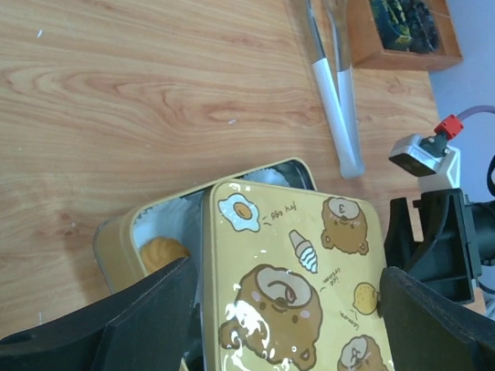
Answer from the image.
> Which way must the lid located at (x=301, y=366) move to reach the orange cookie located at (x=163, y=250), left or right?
Left.
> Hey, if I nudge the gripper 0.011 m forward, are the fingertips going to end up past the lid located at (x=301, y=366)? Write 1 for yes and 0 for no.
0
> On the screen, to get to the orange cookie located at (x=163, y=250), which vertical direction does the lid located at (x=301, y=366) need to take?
Up.
